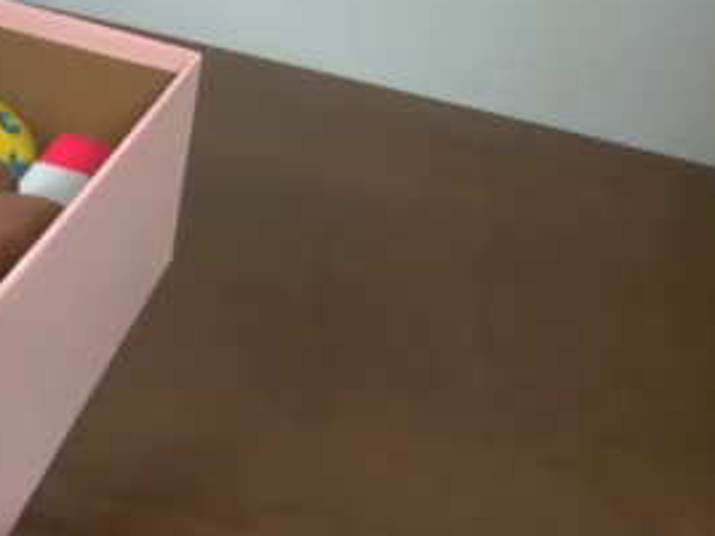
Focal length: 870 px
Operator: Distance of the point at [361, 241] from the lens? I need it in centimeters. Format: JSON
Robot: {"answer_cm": 45.3}
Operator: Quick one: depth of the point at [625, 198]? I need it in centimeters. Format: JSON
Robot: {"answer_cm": 57.1}
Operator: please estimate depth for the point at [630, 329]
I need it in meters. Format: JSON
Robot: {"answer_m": 0.446}
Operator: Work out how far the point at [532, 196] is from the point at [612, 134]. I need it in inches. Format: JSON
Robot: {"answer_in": 5.6}
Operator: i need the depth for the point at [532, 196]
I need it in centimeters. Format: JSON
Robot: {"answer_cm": 53.9}
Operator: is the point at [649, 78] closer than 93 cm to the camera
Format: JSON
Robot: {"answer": true}
